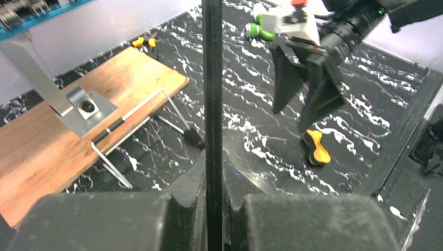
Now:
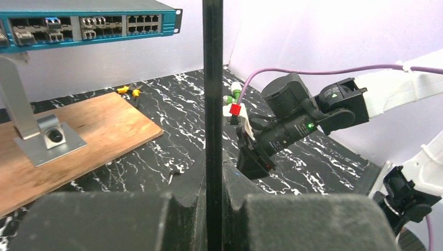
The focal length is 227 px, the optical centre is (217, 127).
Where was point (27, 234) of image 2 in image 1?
on the gripper
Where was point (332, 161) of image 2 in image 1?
[381, 78]
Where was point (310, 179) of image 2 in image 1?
[355, 103]
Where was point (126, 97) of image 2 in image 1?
[143, 49]
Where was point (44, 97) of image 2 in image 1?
[67, 67]
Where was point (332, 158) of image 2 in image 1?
[381, 74]
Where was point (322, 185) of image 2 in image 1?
[369, 108]
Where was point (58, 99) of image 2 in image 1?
[80, 67]
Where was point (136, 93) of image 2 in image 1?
[152, 43]
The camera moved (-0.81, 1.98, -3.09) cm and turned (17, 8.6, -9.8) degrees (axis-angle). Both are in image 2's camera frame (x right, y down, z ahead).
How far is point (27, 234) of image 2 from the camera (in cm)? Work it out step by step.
In image 1: it moves with the camera, so can't triangulate
Depth ≈ 3.0 cm
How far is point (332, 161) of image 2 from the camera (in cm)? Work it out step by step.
In image 1: (381, 78)
Lens distortion: small
Without the rotation = (381, 78) rotated by (-17, -8.6, 9.8) degrees = (333, 170)
Parallax in y = 170 − 161 = 9 px, too small to triangulate
Depth ≈ 68.3 cm
